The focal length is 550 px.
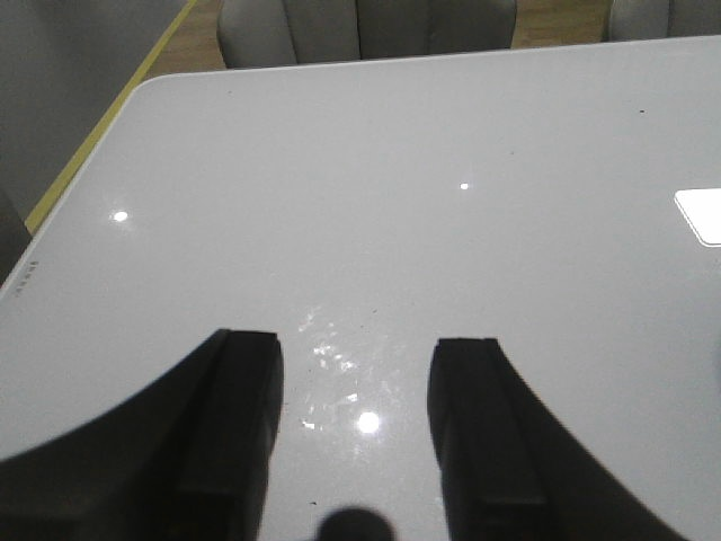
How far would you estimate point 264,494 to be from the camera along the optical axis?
0.313ft

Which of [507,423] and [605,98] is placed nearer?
[507,423]

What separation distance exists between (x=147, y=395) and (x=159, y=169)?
57.2 cm

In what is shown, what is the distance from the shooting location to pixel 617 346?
0.390m

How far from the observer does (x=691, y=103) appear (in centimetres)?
62.6

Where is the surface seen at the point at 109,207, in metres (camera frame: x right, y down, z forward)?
(-0.257, -0.038, 0.568)

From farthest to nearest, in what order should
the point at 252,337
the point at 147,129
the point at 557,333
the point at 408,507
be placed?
1. the point at 147,129
2. the point at 557,333
3. the point at 408,507
4. the point at 252,337

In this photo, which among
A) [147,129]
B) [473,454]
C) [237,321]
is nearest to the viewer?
[473,454]

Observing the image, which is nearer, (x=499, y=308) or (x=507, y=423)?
(x=507, y=423)

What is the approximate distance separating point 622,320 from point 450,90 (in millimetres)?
389

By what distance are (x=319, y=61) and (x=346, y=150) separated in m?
0.454

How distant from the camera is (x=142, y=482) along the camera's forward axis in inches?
2.70

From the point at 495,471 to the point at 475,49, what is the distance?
3.106 ft

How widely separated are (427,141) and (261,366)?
0.536 metres

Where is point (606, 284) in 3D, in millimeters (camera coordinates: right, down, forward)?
(191, 30, 433)

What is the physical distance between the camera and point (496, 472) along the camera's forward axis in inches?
3.02

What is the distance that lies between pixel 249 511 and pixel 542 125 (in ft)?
1.977

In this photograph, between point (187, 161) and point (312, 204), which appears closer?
point (312, 204)

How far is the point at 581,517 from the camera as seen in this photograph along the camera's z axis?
0.067 meters

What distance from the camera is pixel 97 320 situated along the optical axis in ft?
1.479

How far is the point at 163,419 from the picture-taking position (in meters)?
0.080

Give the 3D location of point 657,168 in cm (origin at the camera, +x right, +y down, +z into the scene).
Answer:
(28.7, -7.5, 54.0)

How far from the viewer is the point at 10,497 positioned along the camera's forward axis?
0.061 m
